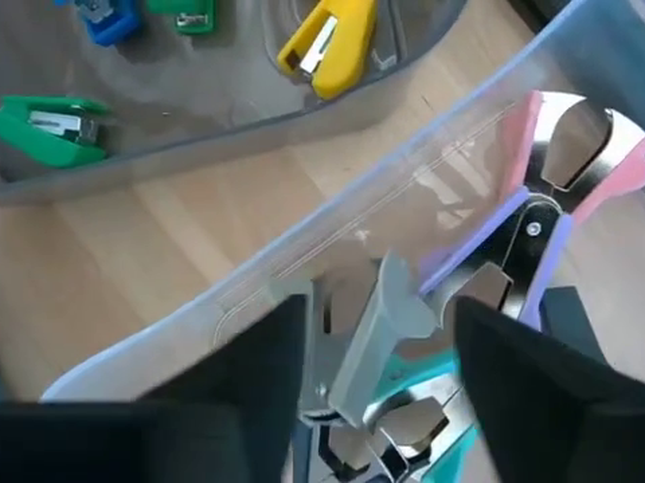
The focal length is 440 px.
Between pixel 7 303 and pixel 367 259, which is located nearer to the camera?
pixel 367 259

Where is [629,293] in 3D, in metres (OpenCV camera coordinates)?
(0.114, 0.019, 0.155)

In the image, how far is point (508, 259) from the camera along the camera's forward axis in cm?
14.3

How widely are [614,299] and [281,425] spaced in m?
0.139

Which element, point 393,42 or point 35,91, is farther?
point 35,91

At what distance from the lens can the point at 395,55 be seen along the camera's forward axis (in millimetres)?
163

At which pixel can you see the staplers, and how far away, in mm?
(50,124), 168 mm

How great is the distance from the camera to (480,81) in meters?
0.160

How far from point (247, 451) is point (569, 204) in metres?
0.129

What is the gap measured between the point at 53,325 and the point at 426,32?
0.197m

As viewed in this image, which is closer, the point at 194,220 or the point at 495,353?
the point at 495,353

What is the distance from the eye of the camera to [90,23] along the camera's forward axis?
0.166 meters

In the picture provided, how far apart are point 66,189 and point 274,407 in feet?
0.514

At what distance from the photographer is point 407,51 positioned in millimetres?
162

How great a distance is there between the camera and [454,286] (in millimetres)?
146

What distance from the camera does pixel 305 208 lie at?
0.570 feet

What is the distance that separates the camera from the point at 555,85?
0.482 ft

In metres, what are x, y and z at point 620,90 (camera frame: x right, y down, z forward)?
(0.090, -0.046, 0.126)
